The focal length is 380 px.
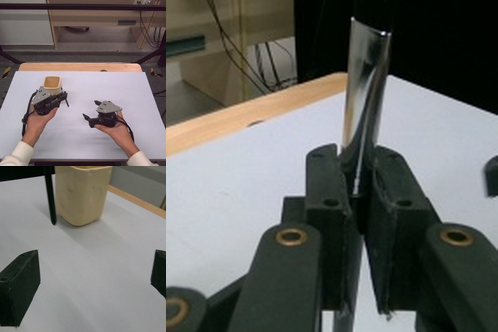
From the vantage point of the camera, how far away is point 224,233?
0.311 metres

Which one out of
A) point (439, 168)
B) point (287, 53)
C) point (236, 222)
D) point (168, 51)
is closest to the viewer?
point (236, 222)

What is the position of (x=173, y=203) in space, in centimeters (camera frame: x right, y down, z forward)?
(-14.3, 3.4, 33.6)

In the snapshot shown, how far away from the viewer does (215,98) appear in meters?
1.914

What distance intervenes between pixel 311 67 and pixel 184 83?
871 mm

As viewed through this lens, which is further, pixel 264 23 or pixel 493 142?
pixel 264 23

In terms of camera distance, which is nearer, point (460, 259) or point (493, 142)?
point (460, 259)

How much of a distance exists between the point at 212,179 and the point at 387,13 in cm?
32.2

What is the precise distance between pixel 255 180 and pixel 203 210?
0.062m

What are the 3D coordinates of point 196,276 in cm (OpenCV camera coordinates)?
(-9.9, 8.1, 27.3)

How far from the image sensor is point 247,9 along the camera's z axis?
5.150 feet

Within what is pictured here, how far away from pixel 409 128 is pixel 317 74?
117.0 cm

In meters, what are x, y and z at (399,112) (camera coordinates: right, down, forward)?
(0.091, -0.073, 0.524)

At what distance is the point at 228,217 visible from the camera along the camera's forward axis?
32.7 centimetres

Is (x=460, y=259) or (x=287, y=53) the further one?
(x=287, y=53)

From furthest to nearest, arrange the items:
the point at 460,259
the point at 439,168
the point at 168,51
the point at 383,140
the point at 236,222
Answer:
1. the point at 168,51
2. the point at 383,140
3. the point at 439,168
4. the point at 236,222
5. the point at 460,259

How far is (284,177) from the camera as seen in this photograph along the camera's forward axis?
1.250 ft

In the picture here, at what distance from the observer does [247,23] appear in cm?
160.5

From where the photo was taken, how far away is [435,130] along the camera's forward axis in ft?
1.607

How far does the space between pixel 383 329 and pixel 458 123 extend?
1.095 feet

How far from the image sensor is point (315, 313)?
0.055 metres

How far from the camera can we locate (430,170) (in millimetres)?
413

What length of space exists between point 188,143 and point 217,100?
1527 millimetres
